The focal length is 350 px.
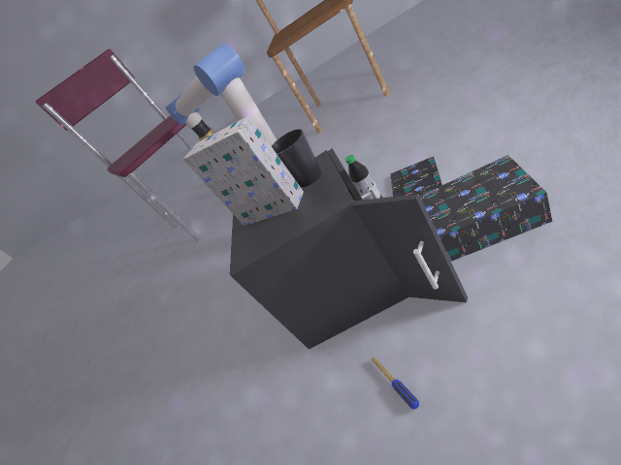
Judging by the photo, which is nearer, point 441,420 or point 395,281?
point 441,420

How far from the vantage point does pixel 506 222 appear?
2.549ft

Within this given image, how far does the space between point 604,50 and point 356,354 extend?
3.940ft

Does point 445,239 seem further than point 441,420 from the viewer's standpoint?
Yes

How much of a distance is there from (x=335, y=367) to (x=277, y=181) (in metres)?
0.448

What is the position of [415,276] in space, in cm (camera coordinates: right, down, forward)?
(22.8, 9.6, 75.9)

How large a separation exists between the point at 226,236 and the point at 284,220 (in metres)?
0.886

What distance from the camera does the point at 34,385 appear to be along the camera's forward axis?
1.583 metres

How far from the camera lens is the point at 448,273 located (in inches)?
27.57

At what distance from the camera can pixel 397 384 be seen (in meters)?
0.693

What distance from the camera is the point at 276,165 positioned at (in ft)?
2.416

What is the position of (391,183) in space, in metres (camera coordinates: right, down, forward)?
(0.272, -0.165, 1.177)

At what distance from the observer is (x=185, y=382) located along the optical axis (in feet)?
3.467

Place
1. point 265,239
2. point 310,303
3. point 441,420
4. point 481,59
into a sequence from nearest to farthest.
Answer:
point 441,420 → point 265,239 → point 310,303 → point 481,59

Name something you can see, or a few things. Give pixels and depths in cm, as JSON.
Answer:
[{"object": "screwdriver", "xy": [399, 387], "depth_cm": 68.7}, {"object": "box", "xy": [245, 172], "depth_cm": 72.5}, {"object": "bottle", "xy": [361, 177], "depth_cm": 109.3}, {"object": "cup", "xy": [298, 157], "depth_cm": 76.3}]

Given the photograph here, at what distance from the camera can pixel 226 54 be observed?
84.6 cm

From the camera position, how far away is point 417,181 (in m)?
1.110

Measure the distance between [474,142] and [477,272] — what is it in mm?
516
